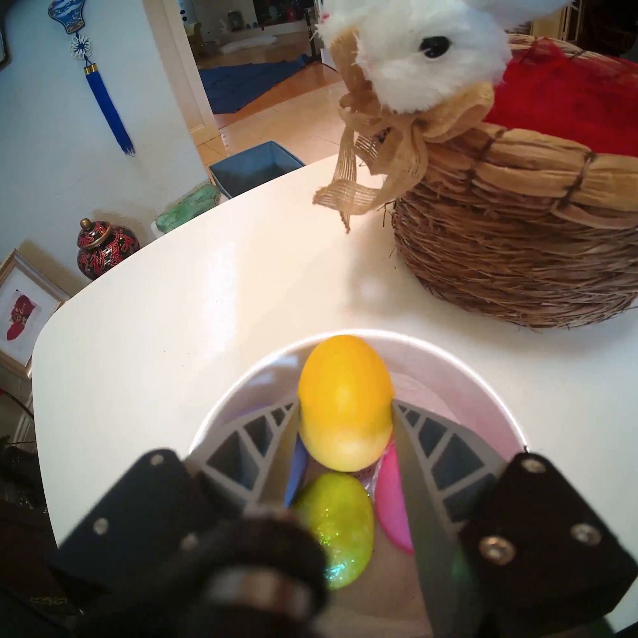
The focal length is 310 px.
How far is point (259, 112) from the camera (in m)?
2.504
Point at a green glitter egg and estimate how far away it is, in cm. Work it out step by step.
Position in the image: (336, 531)
Opposite edges: (317, 477), (362, 572)
Size in the image = sqrt((362 - 317)**2 + (572 - 477)**2) = 105 px
True size ~ 3.7 cm
Distance = focal length * true size / size in the image = 310 * 3.7 / 105 = 10.9 cm
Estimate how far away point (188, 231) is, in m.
0.292
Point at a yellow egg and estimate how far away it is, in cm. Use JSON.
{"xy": [346, 400], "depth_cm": 11.3}
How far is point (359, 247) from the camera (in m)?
0.253
